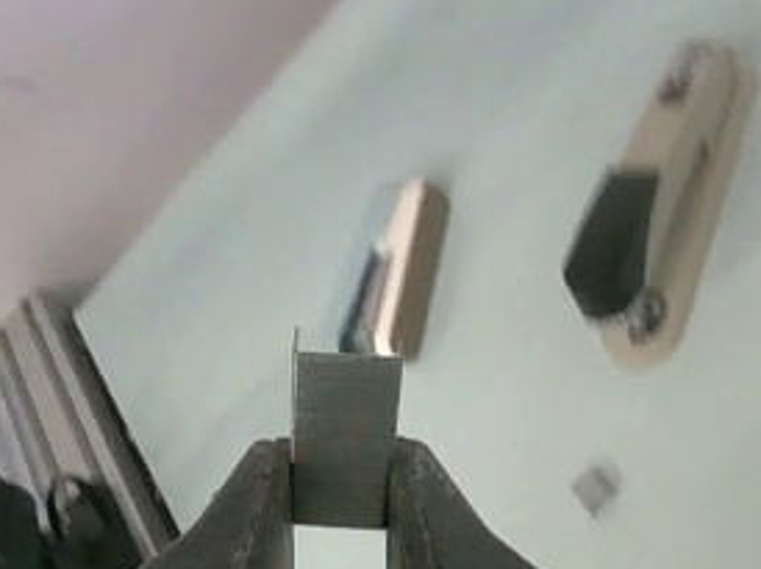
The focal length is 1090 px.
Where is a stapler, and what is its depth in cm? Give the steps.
Location: (651, 220)
Opposite edges: (608, 347), (710, 41)
Apparent span = sqrt((710 - 608)**2 + (347 - 41)**2) = 323 px
Actual span ~ 14.1 cm
Depth = focal length * actual span / apparent span = 1090 * 14.1 / 323 = 47.6 cm
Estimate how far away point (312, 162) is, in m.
0.694
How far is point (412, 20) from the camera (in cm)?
70.1
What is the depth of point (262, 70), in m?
0.780
